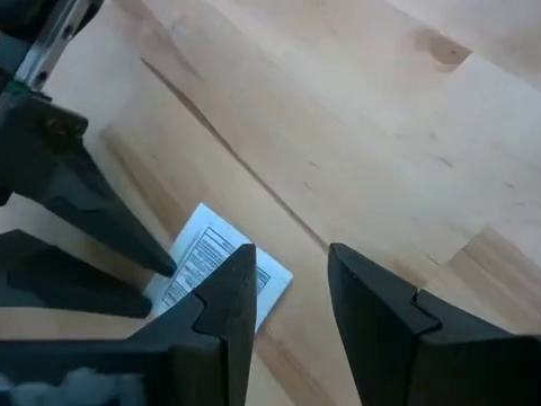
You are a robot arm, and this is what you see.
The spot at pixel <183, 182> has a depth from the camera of 0.16 metres.
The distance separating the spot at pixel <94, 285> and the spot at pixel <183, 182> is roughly 0.06 metres.
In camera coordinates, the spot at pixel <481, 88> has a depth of 0.13 metres.
